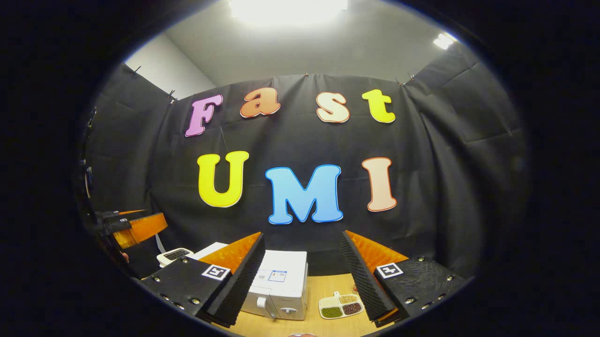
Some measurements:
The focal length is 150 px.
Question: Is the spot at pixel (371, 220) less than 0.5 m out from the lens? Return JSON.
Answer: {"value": false}

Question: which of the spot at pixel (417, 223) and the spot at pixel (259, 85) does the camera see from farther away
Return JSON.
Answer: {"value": "spot at pixel (259, 85)"}

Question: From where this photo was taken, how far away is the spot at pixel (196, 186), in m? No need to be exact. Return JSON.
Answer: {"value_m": 0.67}

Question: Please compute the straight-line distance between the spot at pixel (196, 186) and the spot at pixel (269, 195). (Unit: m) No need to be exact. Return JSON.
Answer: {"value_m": 0.42}

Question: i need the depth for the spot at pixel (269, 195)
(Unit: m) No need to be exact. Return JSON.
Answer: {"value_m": 0.68}

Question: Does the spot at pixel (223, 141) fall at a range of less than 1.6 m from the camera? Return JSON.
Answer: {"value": true}

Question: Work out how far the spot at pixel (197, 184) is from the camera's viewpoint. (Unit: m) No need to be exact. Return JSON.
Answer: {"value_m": 0.67}

